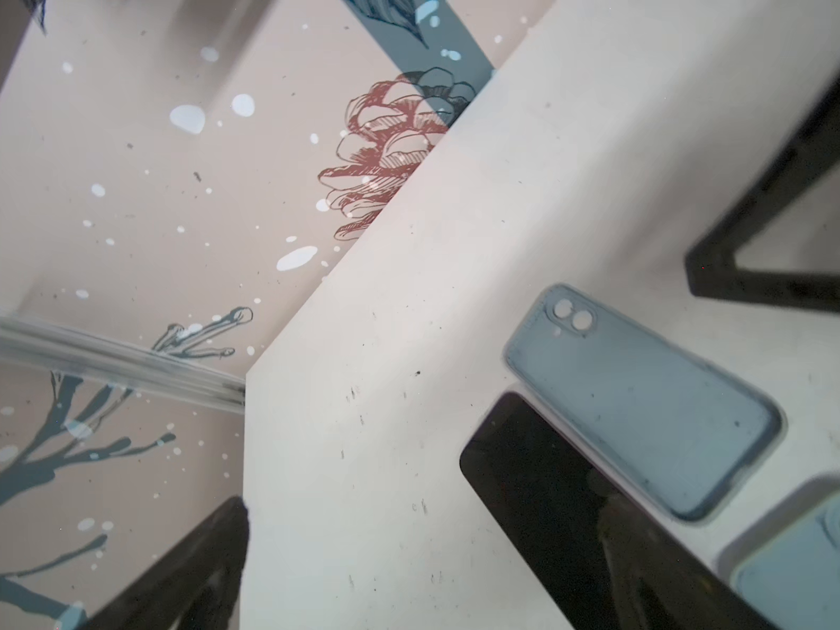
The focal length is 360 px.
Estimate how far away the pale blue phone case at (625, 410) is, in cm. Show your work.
Physical size ≈ 7.6 cm
Edges: (595, 450), (674, 347)
Size in pixels = √((674 - 595)² + (450 - 347)²) = 130 px
Depth = focal length × physical size / size in pixels = 360 × 7.6 / 130 = 21.0 cm
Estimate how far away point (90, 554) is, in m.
0.398
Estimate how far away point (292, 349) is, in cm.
54.3
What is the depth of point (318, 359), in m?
0.484
